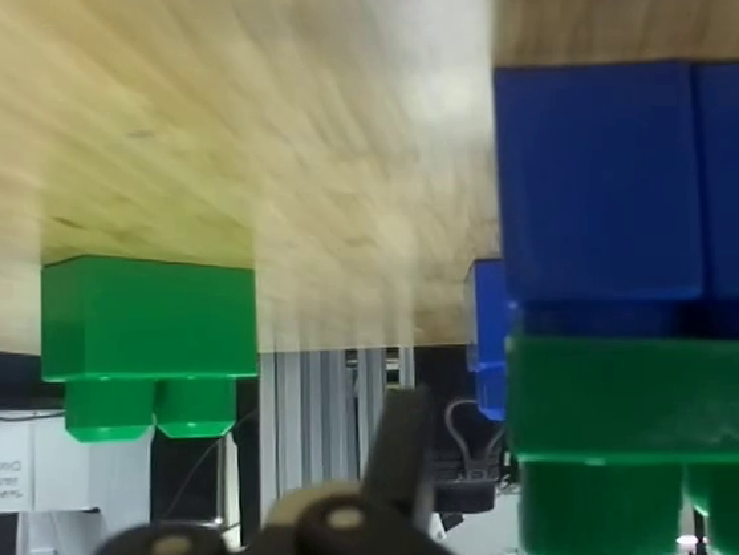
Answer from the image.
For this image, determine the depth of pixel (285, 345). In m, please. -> Close to 0.755 meters.
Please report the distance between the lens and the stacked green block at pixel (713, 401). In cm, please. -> Estimated at 13.5 centimeters.
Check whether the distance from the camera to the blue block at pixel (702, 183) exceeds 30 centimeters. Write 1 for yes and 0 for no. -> 0
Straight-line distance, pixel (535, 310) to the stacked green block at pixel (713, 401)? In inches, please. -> About 1.2 inches, straight-line.
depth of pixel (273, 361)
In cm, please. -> It's roughly 101.8 centimeters from the lens.
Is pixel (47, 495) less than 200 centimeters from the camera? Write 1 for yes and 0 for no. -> 1
